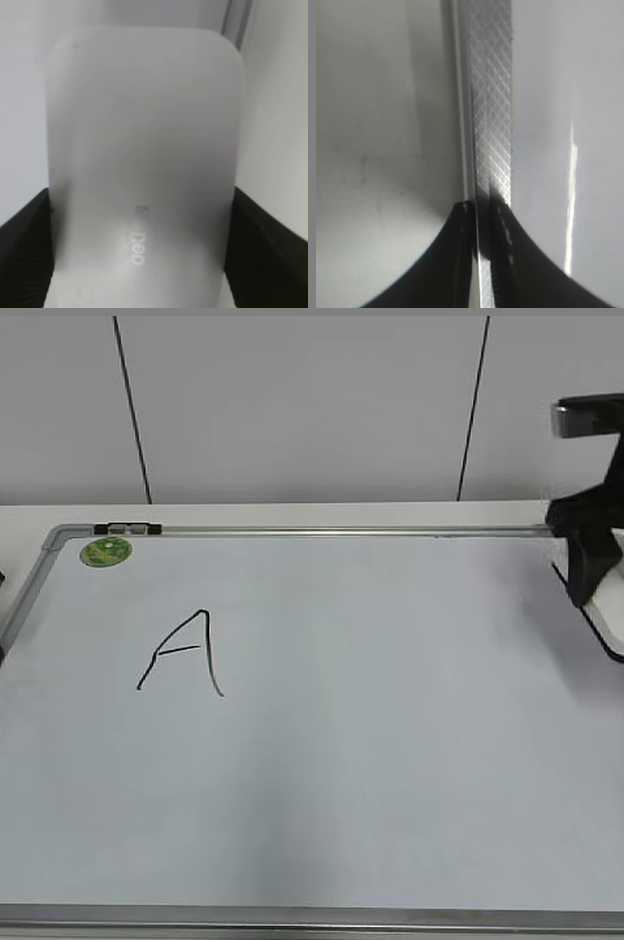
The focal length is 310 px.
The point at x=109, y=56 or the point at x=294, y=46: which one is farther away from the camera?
point at x=294, y=46
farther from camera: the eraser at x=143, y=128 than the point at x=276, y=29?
no
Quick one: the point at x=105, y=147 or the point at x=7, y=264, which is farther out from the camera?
point at x=105, y=147
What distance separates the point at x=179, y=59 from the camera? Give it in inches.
3.7
